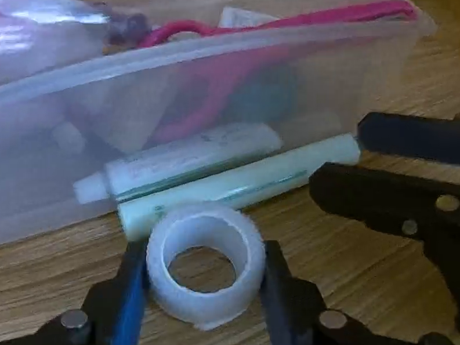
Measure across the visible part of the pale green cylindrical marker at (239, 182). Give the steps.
Real size ≈ 1.6 cm
Opposite edges: (235, 168), (247, 207)
Size in the image = √((247 − 235)² + (207 − 168)²) = 41 px
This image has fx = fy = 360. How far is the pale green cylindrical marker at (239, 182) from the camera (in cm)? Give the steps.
Distance = focal length × real size / size in the image = 360 × 1.6 / 41 = 14.0 cm
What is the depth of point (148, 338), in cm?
11.2
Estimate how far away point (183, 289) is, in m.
0.10
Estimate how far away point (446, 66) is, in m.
0.23
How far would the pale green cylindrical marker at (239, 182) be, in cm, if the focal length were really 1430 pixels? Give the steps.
Distance = focal length × real size / size in the image = 1430 × 1.6 / 41 = 55.8 cm
